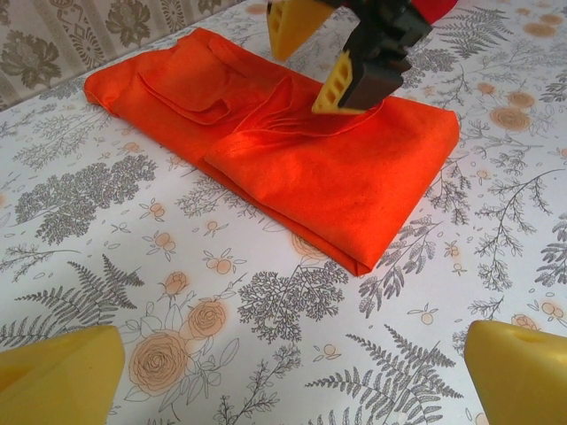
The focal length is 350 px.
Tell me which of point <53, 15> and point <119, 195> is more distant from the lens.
point <53, 15>
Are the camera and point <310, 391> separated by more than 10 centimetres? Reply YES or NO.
YES
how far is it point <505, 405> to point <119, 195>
Just about 32.8 centimetres.
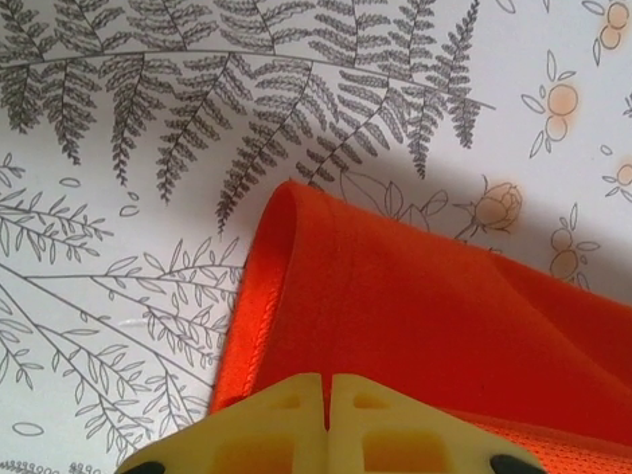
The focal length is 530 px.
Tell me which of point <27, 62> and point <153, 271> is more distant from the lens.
point <153, 271>
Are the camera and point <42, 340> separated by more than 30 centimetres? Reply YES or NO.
NO
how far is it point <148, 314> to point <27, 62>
Just about 7.5 centimetres.
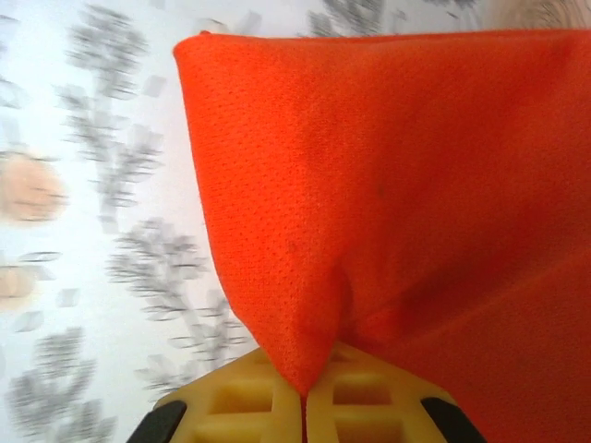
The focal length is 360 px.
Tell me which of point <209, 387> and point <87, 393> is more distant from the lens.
point <87, 393>
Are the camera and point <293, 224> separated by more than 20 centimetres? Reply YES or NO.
NO
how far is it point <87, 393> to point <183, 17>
Just about 10.9 centimetres.
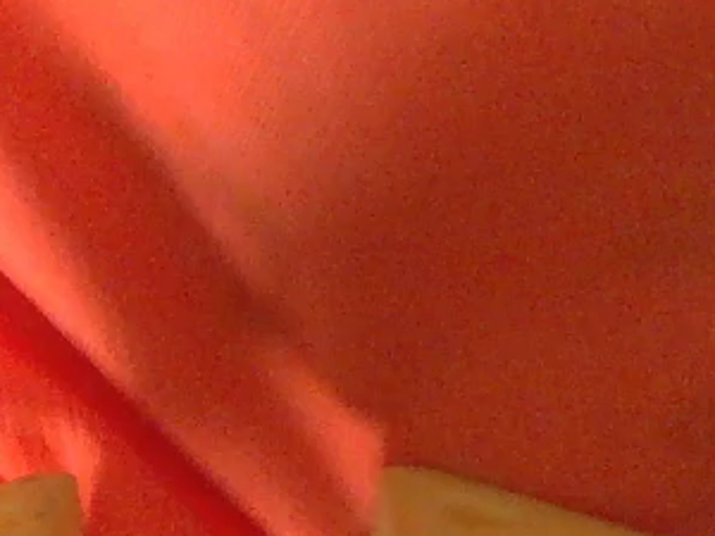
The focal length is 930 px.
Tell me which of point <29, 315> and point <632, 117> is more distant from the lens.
point <29, 315>
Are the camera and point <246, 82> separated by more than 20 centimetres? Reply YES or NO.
NO
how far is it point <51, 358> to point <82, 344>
Just about 0.7 centimetres.
